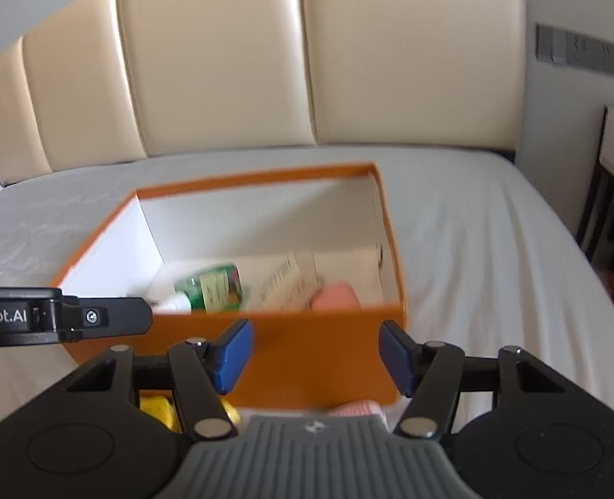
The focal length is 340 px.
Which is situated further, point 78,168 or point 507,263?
point 78,168

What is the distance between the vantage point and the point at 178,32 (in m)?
0.649

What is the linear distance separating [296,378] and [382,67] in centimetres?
61.7

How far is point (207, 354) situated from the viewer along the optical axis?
9.9 centimetres

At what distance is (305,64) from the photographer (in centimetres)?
66.4

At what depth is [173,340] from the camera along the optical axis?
21.9 cm

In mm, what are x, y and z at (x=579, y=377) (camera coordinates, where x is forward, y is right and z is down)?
(226, 240, 116)

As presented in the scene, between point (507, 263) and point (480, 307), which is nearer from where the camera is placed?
point (480, 307)

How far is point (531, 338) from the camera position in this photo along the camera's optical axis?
27.4 centimetres

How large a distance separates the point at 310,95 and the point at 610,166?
0.750 meters

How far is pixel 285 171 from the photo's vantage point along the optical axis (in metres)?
0.373

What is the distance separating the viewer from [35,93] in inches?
31.38

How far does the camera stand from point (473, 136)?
0.666m

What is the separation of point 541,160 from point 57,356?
1036 mm

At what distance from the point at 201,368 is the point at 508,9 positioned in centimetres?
76.6

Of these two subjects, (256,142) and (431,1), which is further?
(256,142)

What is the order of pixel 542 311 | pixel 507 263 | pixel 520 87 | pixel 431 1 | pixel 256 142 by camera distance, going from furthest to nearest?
pixel 256 142, pixel 520 87, pixel 431 1, pixel 507 263, pixel 542 311

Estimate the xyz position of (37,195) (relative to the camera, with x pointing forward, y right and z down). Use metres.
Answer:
(0.832, -0.828, -0.159)

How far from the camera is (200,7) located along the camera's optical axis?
2.000ft

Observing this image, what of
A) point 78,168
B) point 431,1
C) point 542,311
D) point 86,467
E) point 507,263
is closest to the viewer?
point 86,467

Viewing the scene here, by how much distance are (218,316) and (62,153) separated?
1088mm

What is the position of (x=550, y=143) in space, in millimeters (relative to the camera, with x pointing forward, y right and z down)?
(693, 605, -262)

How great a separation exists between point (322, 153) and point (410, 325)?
19.47 inches
